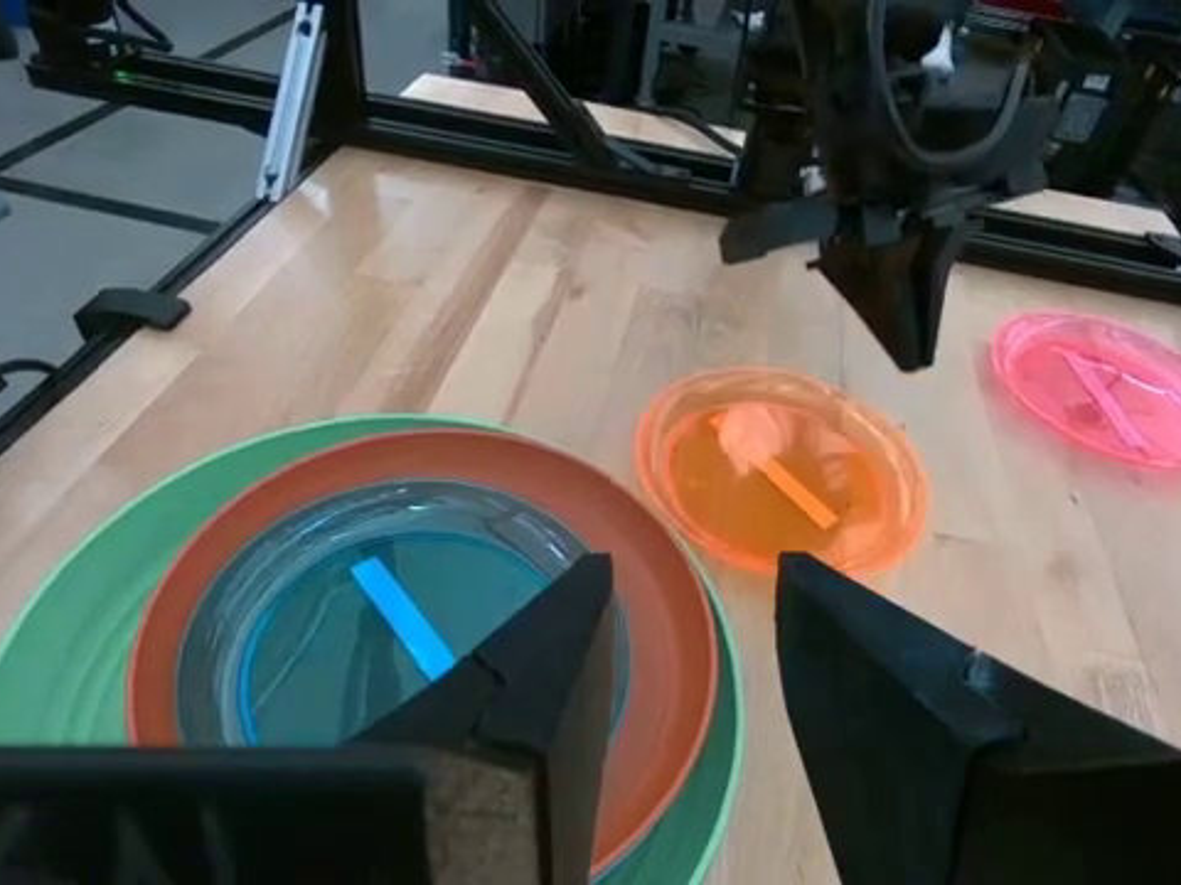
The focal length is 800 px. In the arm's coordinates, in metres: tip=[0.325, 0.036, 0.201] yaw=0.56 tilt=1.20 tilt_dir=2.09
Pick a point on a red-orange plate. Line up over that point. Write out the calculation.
Red-orange plate: pixel (670, 613)
Going straight down, the gripper lands: below the image
Error right in the image ≈ 0.026 m
Error up in the image ≈ 0.117 m
Image right, in the arm's axes = (cos(yaw), sin(yaw)) = (cos(0.56), sin(0.56)) = (0.847, 0.531)
Image up, in the arm's axes = (-sin(yaw), cos(yaw)) = (-0.531, 0.847)
Move = error right × image right + error up × image up = 0.026 × (0.847, 0.531) + 0.117 × (-0.531, 0.847) = (-0.040, 0.113) m
New position = tip + move = (0.325, 0.036) + (-0.040, 0.113) = (0.285, 0.149) m
Length of the move = √((-0.040)² + 0.113²) = 0.120 m
Lined up before the move (within 0.02 m)? 0.120 ≥ 0.02, so no
